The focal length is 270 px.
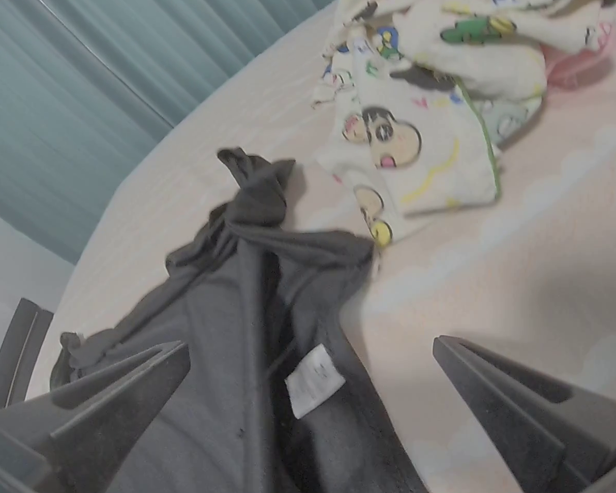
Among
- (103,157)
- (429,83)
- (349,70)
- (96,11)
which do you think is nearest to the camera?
(429,83)

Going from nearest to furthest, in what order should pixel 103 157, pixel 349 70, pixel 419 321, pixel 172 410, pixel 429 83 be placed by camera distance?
pixel 419 321
pixel 429 83
pixel 172 410
pixel 349 70
pixel 103 157

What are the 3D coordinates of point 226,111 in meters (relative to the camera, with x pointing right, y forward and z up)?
(-0.191, 0.556, 0.308)

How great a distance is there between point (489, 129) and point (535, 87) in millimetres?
39

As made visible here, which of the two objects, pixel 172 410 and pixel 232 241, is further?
pixel 232 241

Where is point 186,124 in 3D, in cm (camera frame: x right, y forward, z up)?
(-44.0, 84.4, 42.9)

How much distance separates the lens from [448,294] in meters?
0.116

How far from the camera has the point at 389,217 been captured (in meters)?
0.144

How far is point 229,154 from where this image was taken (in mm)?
220

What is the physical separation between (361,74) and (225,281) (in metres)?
0.180

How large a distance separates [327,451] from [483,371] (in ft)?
0.248

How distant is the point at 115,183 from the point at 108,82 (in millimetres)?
668

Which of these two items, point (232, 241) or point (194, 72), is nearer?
point (232, 241)

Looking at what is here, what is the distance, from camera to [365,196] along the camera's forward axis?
155mm

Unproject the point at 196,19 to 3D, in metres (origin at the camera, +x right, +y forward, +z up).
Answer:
(-0.532, 0.926, 1.049)

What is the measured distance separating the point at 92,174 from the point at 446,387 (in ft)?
6.557

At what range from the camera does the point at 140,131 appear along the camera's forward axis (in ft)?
4.168

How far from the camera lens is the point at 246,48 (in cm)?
108.5

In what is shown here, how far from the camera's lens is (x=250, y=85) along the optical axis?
1.903 ft

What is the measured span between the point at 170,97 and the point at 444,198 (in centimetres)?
152.1

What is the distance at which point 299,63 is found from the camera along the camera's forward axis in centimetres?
44.3

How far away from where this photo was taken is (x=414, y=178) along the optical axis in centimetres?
12.6

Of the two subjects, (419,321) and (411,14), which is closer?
(419,321)
